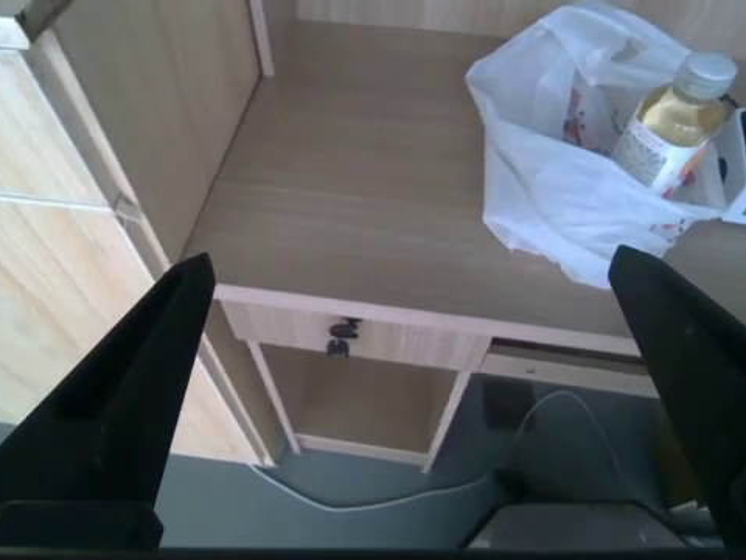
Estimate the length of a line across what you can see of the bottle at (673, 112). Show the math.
Actual size ≈ 5.8 cm
Opposite edges: (649, 96), (709, 137)
Apparent size = √((709 - 649)² + (137 - 96)²) = 73 px
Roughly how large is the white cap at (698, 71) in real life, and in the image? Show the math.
Actual size ≈ 3.8 cm
Opposite edges: (682, 63), (729, 86)
Apparent size = √((729 - 682)² + (86 - 63)²) = 52 px
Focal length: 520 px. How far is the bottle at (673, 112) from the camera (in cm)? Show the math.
Distance from the camera = focal length · actual size / apparent size = 520 · 5.8 / 73 = 41.3 cm
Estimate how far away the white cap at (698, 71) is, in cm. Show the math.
Distance from the camera = focal length · actual size / apparent size = 520 · 3.8 / 52 = 38.0 cm
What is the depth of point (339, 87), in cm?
64.9
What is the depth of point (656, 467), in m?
1.055
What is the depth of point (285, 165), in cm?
56.9
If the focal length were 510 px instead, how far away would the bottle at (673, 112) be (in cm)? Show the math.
Distance from the camera = focal length · actual size / apparent size = 510 · 5.8 / 73 = 40.5 cm
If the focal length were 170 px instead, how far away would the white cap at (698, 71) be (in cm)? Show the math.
Distance from the camera = focal length · actual size / apparent size = 170 · 3.8 / 52 = 12.4 cm
